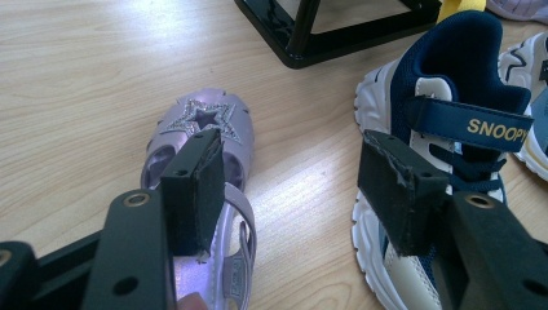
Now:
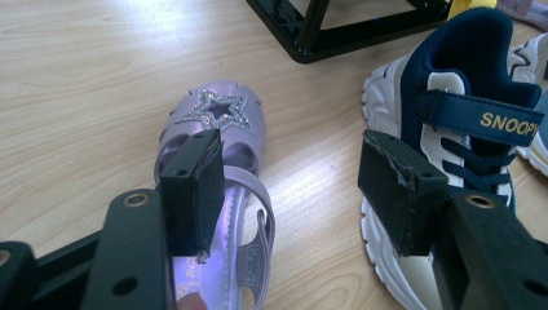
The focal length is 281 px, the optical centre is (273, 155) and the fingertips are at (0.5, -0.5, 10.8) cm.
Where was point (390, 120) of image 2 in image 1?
[382, 125]
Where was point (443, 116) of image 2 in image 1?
[430, 123]
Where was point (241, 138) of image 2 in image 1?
[226, 148]
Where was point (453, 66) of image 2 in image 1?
[441, 71]
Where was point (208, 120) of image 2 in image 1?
[193, 131]
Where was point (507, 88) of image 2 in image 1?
[497, 92]
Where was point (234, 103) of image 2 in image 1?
[220, 113]
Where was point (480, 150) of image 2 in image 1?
[468, 156]
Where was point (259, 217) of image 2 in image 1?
[241, 229]
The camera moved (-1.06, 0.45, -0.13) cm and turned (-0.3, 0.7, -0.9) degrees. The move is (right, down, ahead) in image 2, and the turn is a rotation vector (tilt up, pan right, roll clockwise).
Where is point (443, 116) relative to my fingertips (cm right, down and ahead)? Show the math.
Same point in image 1: (430, 123)
Lens distortion: small
Without the rotation = (430, 123) rotated by (0.3, -0.7, 0.9) degrees = (426, 124)
Disparity in x = 426 - 443 = -17 px
Pixels from centre = 426 - 273 = 153 px
Depth = (focal length × move right - pixels from centre × move ahead) / disparity = (281 × (-1.06) - 153 × (-0.13)) / (-17) = (-297.86 - (-19.89)) / (-17) = -277.97 / (-17) = 16.4 cm
Right of the camera = (x - centre x) × depth / focal length = (443 - 273) × 16.4 / 281 = 9.9 cm
Down from the camera = (y - centre y) × depth / focal length = (116 - 155) × 16.4 / 281 = -2.3 cm
Offset = (right, down, depth) - fingertips = (9.9, -2.3, 16.4) - (0.5, -0.5, 10.8) = (9.4, -1.8, 5.6) cm
If I closed now, would that point be between the fingertips? no
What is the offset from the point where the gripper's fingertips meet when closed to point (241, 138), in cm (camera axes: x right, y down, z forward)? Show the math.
Same point in image 1: (226, 148)
Lens distortion: small
Without the rotation = (226, 148) rotated by (0.3, -0.7, 0.9) degrees = (223, 146)
Disparity in x = 223 - 241 = -18 px
Pixels from centre = 223 - 273 = -50 px
Depth = (focal length × move right - pixels from centre × move ahead) / disparity = (281 × (-1.06) - (-50) × (-0.13)) / (-18) = (-297.86 - 6.5) / (-18) = -304.36 / (-18) = 16.9 cm
Right of the camera = (x - centre x) × depth / focal length = (241 - 273) × 16.9 / 281 = -1.9 cm
Down from the camera = (y - centre y) × depth / focal length = (138 - 155) × 16.9 / 281 = -1.0 cm
Offset = (right, down, depth) - fingertips = (-1.9, -1.0, 16.9) - (0.5, -0.5, 10.8) = (-2.4, -0.5, 6.1) cm
If I closed now, would that point be between the fingertips? no
